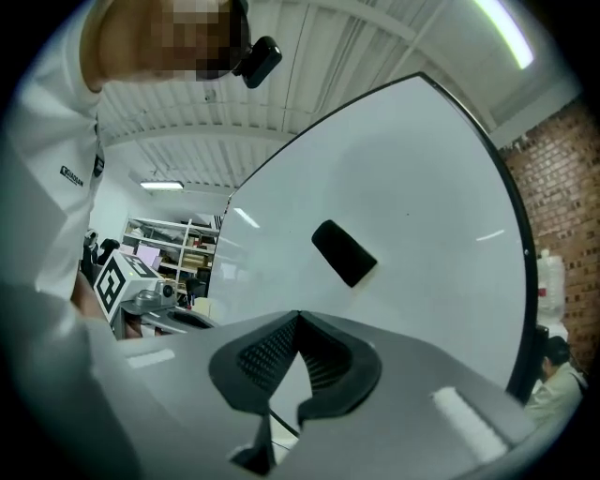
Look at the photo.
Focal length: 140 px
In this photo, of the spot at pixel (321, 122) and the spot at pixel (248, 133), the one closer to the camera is the spot at pixel (321, 122).
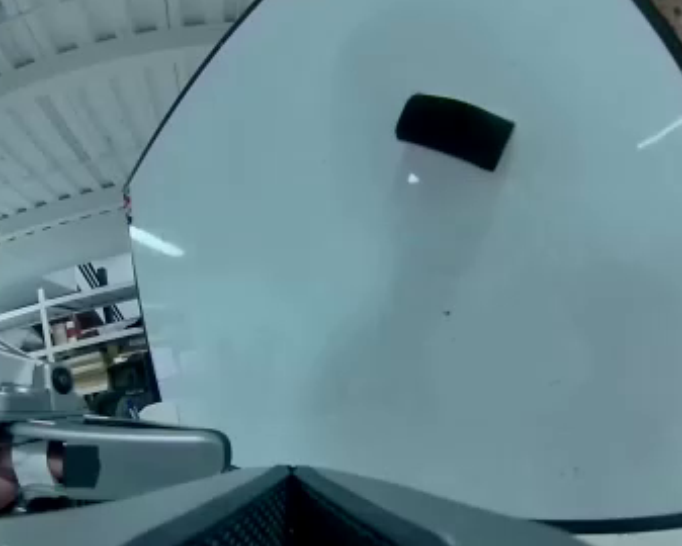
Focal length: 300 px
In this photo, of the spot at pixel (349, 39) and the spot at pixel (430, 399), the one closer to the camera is the spot at pixel (430, 399).
